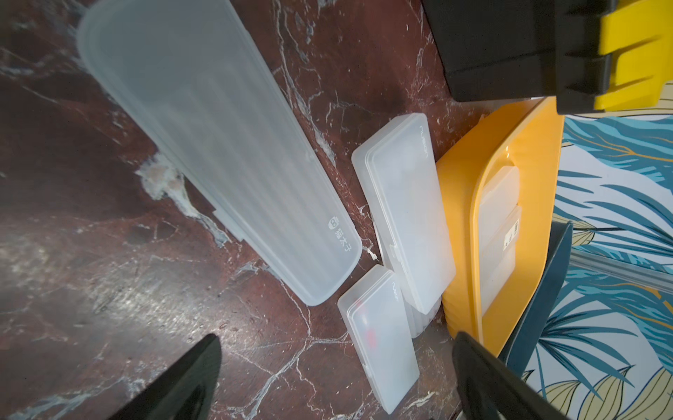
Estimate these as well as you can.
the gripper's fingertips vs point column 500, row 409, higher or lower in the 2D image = Higher
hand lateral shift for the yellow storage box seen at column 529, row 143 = Right: 302 millimetres
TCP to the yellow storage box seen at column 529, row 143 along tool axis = 308 millimetres
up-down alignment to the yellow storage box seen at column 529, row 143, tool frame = Up: 8 millimetres
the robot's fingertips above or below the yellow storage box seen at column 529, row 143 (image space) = Below
